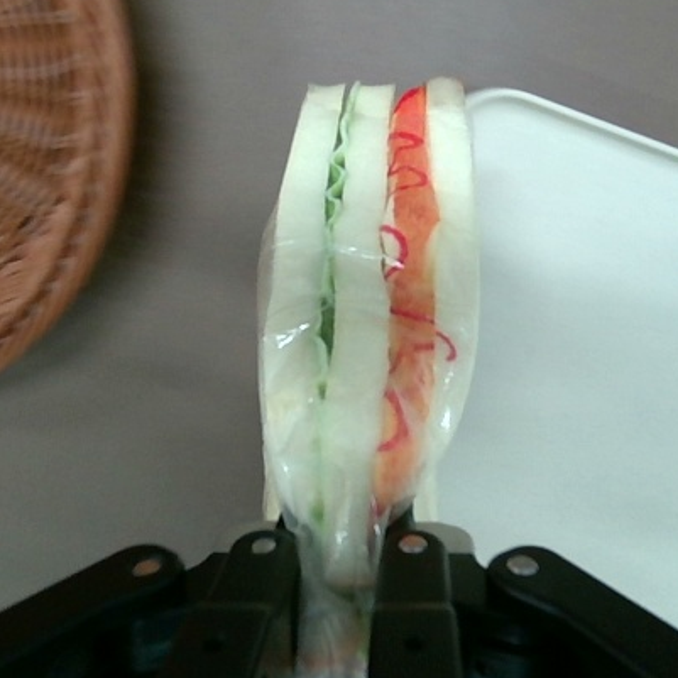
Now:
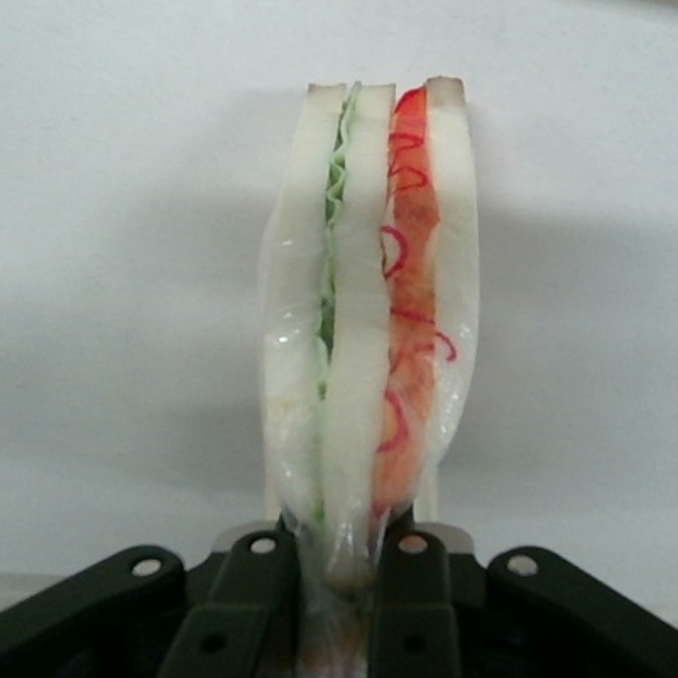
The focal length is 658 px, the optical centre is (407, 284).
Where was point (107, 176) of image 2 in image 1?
[596, 312]
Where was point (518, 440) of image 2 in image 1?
out of view
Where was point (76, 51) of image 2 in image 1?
[606, 234]
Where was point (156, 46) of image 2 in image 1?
[656, 240]
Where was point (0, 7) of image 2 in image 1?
[572, 200]
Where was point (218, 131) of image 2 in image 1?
[675, 298]
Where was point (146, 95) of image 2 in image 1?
[638, 268]
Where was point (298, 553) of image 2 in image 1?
on the gripper
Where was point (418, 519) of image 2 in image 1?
on the gripper
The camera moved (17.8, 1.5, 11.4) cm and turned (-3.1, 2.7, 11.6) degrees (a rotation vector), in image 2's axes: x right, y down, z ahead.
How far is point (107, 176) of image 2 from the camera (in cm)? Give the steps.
Match in image 1: (596, 312)
Lens distortion: small
Corrected for the turn = (596, 312) rotated by (3.1, -2.7, -11.6) degrees = (561, 241)
Shift in x = 561 - 107 = 454 px
Pixels from centre = 561 - 407 = 154 px
Depth = (focal length * move right - pixels from centre * move ahead) / shift = (658 * 17.8 - 154 * 11.4) / 454 = (11712.4 - 1755.6) / 454 = 9956.8 / 454 = 21.9 cm
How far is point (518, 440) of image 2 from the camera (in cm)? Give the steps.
Match in image 1: out of view, so can't triangulate
Depth ≈ 26.2 cm
